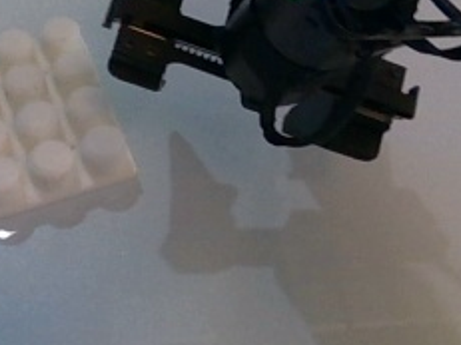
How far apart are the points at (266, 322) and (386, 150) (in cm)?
11.5
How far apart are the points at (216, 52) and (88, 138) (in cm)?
11.5
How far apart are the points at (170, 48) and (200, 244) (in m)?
0.145
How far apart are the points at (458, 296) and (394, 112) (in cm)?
11.7
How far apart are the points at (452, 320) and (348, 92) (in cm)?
20.2
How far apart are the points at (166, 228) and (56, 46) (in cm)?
15.0
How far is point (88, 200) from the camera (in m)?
0.465
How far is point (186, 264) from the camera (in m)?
0.461
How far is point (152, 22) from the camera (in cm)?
41.3
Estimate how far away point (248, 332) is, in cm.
42.9
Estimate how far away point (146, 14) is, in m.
0.410
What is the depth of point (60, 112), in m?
0.492
